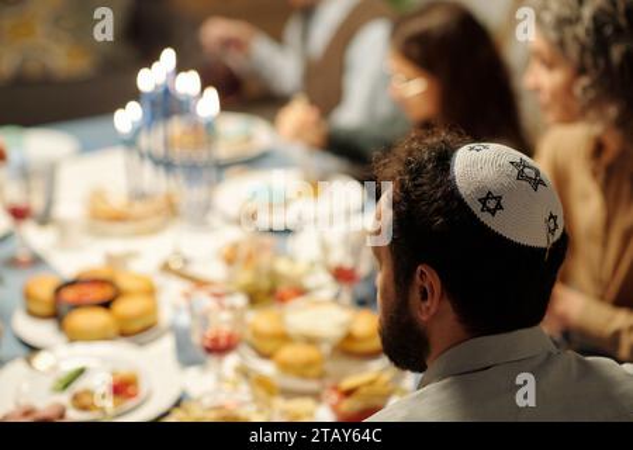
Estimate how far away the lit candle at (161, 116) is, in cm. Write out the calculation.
Edge pixels: (163, 64), (163, 159)
Physical span ~ 27.7 cm
Span in the image = 159 - 64 = 95 px
Focal length ~ 830 px
Distance = focal length * physical span / span in the image = 830 * 27.7 / 95 = 242.0 cm
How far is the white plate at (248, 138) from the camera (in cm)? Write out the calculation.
Edge pixels: (213, 141), (275, 141)
Physical span ~ 20.8 cm
Span in the image = 275 - 213 = 62 px
Distance = focal length * physical span / span in the image = 830 * 20.8 / 62 = 278.5 cm
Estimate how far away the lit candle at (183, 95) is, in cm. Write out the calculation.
Edge pixels: (181, 71), (184, 113)
Physical span ~ 12.4 cm
Span in the image = sqrt((184 - 181)**2 + (113 - 71)**2) = 42 px
Distance = focal length * physical span / span in the image = 830 * 12.4 / 42 = 245.0 cm
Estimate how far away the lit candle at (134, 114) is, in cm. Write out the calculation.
Edge pixels: (128, 102), (139, 124)
Physical span ~ 6.6 cm
Span in the image = sqrt((139 - 128)**2 + (124 - 102)**2) = 25 px
Distance = focal length * physical span / span in the image = 830 * 6.6 / 25 = 219.1 cm
